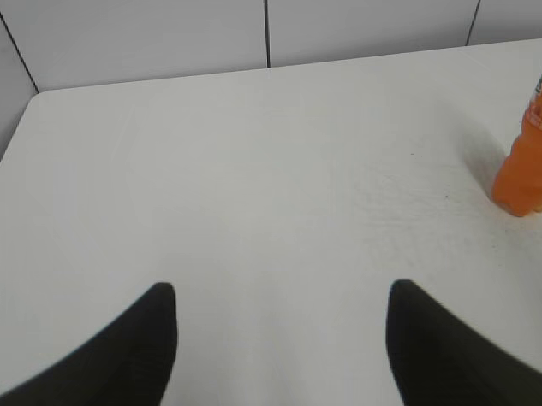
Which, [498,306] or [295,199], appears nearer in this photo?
[498,306]

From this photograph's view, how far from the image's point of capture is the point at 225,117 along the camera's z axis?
0.651 meters

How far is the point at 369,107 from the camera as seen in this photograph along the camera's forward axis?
64.5 cm

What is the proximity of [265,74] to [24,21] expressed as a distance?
391mm

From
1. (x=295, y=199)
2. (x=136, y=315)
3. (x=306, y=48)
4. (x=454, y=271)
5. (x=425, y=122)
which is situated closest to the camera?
(x=136, y=315)

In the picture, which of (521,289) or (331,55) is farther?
(331,55)

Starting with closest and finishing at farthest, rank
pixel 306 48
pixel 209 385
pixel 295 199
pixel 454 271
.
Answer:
1. pixel 209 385
2. pixel 454 271
3. pixel 295 199
4. pixel 306 48

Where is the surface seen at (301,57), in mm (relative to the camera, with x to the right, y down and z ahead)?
(57, -271, 777)

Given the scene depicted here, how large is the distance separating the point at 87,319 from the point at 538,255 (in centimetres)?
46.1

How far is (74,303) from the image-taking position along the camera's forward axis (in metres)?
0.437

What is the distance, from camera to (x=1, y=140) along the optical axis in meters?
0.658

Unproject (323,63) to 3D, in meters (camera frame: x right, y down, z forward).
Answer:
(0.094, -0.251, 0.749)

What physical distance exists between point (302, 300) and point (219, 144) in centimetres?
27.8

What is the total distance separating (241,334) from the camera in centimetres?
40.1

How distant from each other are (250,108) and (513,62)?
1.479 ft

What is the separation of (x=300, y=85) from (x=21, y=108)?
46.6cm

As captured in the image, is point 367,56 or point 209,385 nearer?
point 209,385

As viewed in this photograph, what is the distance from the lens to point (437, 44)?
78.8 centimetres

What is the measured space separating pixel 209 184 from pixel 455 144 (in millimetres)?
336

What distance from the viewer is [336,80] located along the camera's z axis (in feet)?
2.312

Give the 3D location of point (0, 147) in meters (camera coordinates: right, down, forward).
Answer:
(-0.419, -0.087, 0.658)

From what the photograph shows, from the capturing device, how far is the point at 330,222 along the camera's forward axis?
48.9 cm

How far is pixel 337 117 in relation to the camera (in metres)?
0.631
